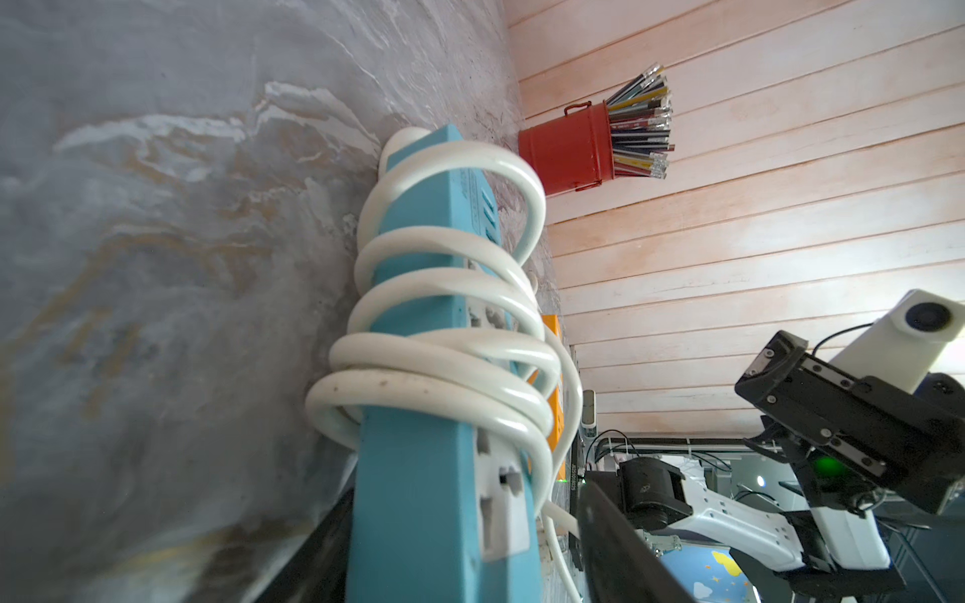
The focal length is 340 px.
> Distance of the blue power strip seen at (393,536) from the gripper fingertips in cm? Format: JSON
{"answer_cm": 3.3}
